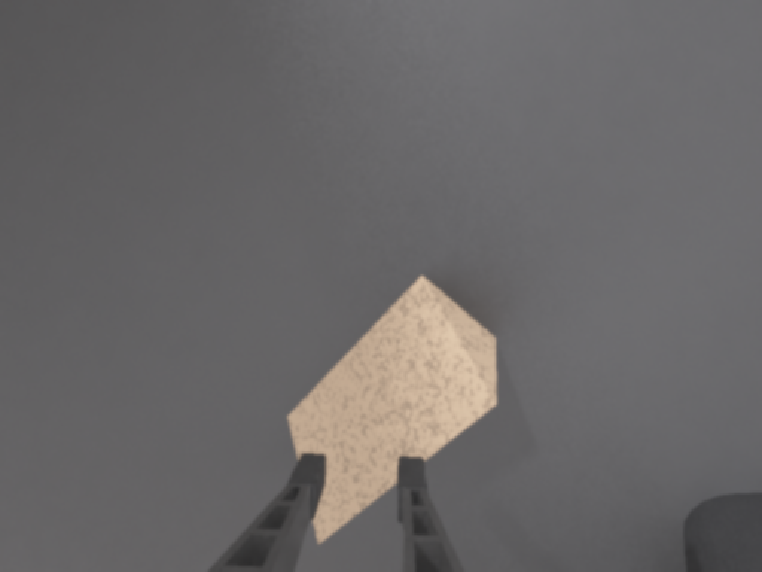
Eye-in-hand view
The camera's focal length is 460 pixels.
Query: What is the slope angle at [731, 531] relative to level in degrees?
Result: 90 degrees
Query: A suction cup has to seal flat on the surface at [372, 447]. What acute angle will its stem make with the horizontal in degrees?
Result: 41 degrees
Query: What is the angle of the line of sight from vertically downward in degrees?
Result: 25 degrees
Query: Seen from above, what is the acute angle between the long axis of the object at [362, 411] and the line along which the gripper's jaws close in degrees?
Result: 51 degrees
